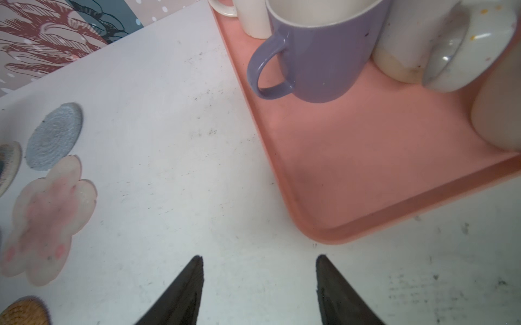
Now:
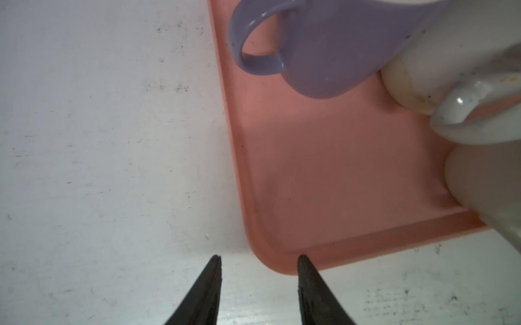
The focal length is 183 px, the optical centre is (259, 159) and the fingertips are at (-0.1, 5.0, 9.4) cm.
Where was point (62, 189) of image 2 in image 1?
[145, 213]
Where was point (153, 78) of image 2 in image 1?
[194, 130]
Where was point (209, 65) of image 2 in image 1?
[228, 112]
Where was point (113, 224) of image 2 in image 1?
[174, 233]
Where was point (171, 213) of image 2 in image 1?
[211, 221]
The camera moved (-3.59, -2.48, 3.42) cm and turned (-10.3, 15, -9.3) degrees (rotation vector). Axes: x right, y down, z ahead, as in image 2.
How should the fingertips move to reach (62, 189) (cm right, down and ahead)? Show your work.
Same point in image 1: (145, 213)
Lens distortion: small, but non-square pixels can throw off triangulation
Depth ≈ 13.9 cm
Right of the camera ≈ -15.1 cm
Down from the camera ≈ 2.1 cm
From the fingertips = (right, down, depth) − fingertips = (-15.1, 2.1, 13.9) − (-0.1, 5.0, 9.4) = (-15.0, -2.9, 4.5) cm
Would closing now pinch that exact spot? no
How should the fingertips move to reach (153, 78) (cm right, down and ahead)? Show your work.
Same point in image 1: (194, 130)
Lens distortion: small
Without the rotation = (194, 130) rotated by (10.3, -15, 9.3) degrees = (137, 71)
Shift in x = 137 − 153 = -16 px
Pixels from centre = 137 − 259 = -122 px
Depth = (focal length × move right − pixels from centre × move ahead) / shift = (183 × (-3.59) − (-122) × 3.42) / (-16) = (-656.97 − (-417.24)) / (-16) = -239.73 / (-16) = 15.0 cm
Right of the camera ≈ -8.7 cm
Down from the camera ≈ -6.2 cm
From the fingertips = (right, down, depth) − fingertips = (-8.7, -6.2, 15.0) − (-0.1, 5.0, 9.4) = (-8.6, -11.2, 5.6) cm
Would closing now pinch that exact spot? no
